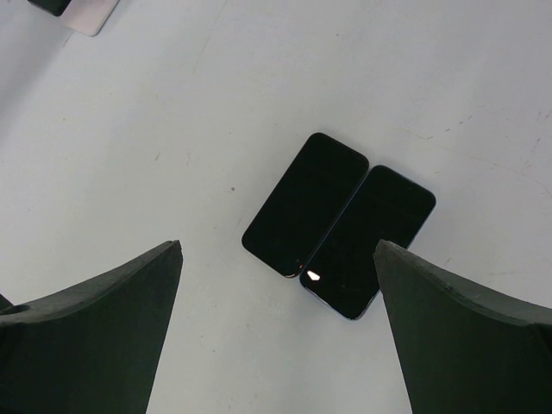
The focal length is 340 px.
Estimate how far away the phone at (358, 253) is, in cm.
33.1
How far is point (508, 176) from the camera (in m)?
0.324
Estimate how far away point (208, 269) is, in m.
0.359
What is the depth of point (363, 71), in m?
0.375
